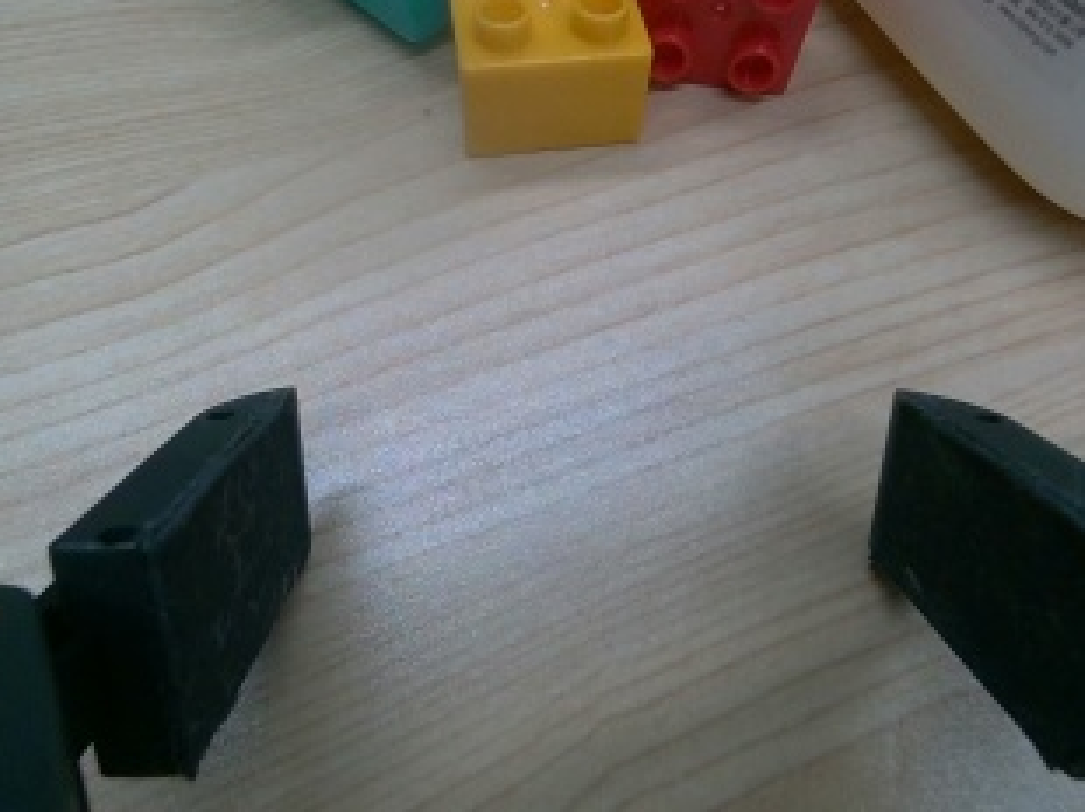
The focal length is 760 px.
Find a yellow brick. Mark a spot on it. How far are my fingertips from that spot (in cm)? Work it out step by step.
Where the fingertips would meet: pixel (583, 443), depth: about 11.4 cm
Yellow brick: pixel (547, 26), depth: about 12.5 cm
Forward = object depth - fingertip depth = 12.5 - 11.4 = 1.1 cm
Right of the fingertips: about -0.5 cm
Down from the fingertips: about -6.8 cm
Distance = sqrt(forward^2 + right^2 + down^2) = sqrt(1.1^2 + (-0.5)^2 + (-6.8)^2) = 6.9 cm
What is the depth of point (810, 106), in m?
0.144
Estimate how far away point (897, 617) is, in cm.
9.8
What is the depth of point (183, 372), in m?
0.115
